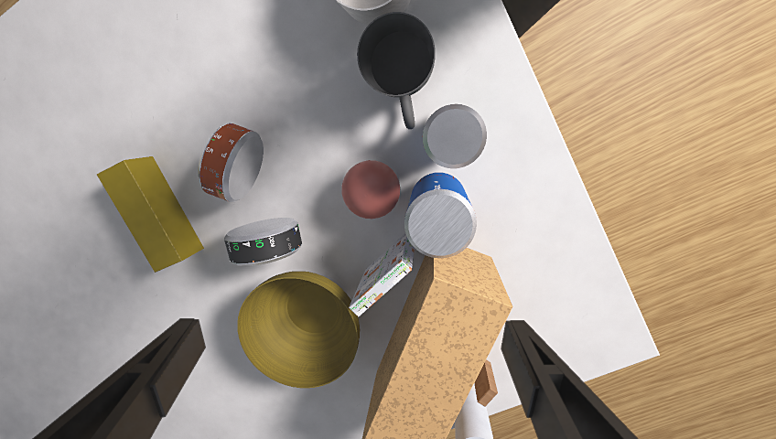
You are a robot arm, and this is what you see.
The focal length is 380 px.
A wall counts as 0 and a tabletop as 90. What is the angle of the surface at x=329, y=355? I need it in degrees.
39 deg
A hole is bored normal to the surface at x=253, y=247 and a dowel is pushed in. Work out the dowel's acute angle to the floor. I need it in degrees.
81 deg
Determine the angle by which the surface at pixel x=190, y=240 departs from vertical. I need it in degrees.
0 deg
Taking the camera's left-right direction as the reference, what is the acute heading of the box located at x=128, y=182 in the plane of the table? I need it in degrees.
66 deg
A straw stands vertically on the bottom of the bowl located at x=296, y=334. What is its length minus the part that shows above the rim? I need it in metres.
0.063 m
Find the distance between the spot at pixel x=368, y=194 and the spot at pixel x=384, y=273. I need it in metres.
0.084 m
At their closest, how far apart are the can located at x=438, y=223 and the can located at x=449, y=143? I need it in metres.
0.020 m
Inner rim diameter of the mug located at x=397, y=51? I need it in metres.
0.072 m
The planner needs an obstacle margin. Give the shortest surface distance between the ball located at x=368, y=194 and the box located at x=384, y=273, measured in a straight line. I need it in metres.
0.037 m
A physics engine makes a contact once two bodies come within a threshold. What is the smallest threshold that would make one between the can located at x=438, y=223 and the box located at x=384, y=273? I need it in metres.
0.021 m
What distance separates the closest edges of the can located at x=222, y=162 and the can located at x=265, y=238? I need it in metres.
0.034 m
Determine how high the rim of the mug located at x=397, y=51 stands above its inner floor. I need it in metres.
0.063 m
